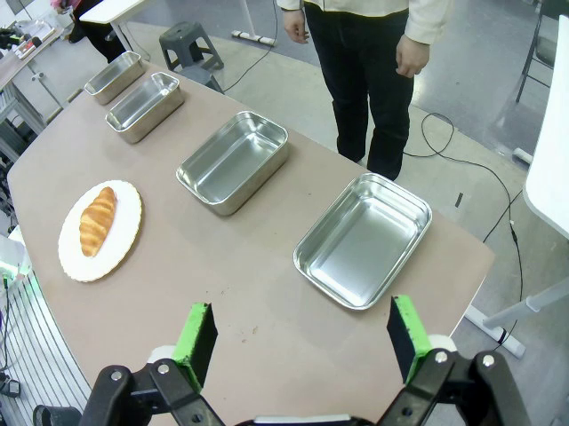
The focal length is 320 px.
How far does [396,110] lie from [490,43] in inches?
74.11

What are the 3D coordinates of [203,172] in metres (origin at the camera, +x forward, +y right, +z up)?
(0.578, -0.152, 0.087)

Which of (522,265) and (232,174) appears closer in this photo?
(232,174)

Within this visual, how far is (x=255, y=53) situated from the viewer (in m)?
2.297

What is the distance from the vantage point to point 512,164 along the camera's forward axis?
1.433 meters

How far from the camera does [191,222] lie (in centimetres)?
54.6

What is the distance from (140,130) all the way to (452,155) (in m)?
1.514

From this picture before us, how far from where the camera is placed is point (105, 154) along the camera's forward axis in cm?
68.8

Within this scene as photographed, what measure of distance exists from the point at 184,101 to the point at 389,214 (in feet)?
1.774

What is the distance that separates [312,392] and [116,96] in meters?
0.899

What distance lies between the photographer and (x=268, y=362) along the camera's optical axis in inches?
16.32

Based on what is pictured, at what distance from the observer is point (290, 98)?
197.9 cm

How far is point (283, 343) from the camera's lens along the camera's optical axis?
1.391ft

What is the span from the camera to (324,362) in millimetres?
402

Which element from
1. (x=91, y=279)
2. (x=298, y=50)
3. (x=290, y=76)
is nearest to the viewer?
(x=91, y=279)

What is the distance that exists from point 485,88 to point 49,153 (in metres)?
2.353

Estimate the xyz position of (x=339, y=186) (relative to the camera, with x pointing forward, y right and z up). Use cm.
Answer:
(52.3, 8.9, 5.4)

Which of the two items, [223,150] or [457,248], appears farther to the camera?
[223,150]

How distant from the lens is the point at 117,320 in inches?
19.00

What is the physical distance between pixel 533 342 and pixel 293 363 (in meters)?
1.256

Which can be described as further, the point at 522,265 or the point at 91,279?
the point at 522,265

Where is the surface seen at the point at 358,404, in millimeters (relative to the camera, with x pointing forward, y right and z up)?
(366, 96, -243)

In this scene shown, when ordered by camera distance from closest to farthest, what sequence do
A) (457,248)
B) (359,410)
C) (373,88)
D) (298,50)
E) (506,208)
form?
(359,410) < (457,248) < (373,88) < (506,208) < (298,50)
